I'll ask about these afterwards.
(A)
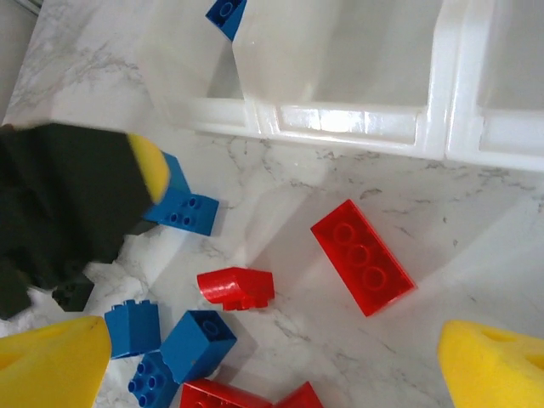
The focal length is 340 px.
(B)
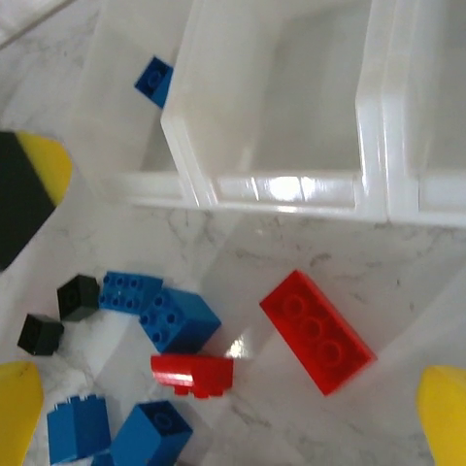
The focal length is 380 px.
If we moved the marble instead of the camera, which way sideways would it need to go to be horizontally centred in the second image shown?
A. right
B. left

B

